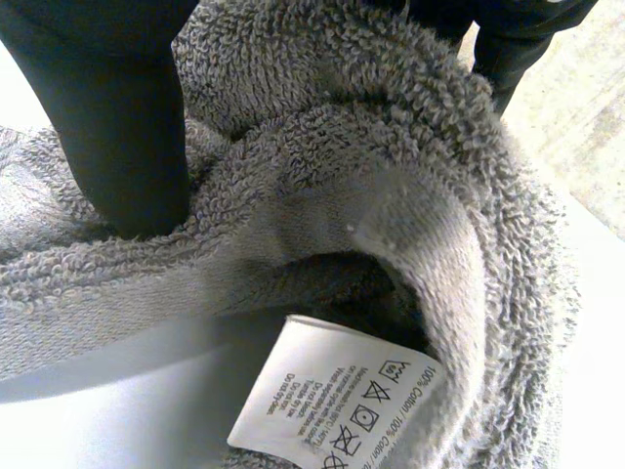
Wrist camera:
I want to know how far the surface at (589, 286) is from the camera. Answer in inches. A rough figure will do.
Roughly 14 in
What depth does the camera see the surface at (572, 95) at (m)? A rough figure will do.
Roughly 0.61 m
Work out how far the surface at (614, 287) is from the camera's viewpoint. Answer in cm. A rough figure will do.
Roughly 40 cm
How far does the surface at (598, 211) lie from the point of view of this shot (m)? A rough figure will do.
Roughly 0.60 m
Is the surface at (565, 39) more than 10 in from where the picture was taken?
Yes
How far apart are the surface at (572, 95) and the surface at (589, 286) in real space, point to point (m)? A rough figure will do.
Roughly 0.40 m
